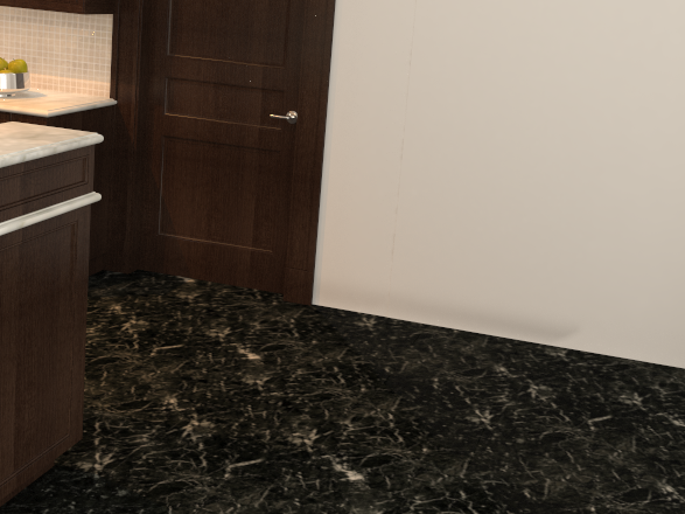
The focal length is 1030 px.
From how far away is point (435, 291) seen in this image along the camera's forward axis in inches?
197

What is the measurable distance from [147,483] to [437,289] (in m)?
2.02

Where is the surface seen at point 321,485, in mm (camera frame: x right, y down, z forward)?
(-67, 737, 3431)

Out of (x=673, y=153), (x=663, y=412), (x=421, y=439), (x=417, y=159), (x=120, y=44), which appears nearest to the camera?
(x=421, y=439)

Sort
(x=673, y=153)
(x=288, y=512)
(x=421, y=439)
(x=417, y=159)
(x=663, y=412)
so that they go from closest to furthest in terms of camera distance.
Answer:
1. (x=288, y=512)
2. (x=421, y=439)
3. (x=663, y=412)
4. (x=673, y=153)
5. (x=417, y=159)

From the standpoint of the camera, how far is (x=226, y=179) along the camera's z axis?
529 cm

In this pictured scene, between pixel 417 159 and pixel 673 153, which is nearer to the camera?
pixel 673 153

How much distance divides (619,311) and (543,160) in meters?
0.78

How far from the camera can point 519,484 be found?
3538 millimetres

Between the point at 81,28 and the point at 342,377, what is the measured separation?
2.32 meters

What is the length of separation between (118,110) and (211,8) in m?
0.71

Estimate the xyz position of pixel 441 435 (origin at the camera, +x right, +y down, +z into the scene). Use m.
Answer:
(0.37, 0.65, 3.86)

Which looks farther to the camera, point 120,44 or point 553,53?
point 120,44

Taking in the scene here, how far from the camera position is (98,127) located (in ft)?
16.9

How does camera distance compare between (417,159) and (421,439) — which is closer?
(421,439)

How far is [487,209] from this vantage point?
482 cm

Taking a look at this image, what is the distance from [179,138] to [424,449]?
232cm

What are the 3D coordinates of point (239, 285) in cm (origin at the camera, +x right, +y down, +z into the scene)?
(-53, 14, 539)

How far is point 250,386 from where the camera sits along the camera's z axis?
13.7 ft

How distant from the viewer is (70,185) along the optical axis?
308cm

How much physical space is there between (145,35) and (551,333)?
8.18 feet

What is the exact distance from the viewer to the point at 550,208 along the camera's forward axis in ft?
15.5

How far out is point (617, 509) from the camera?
3.42 meters
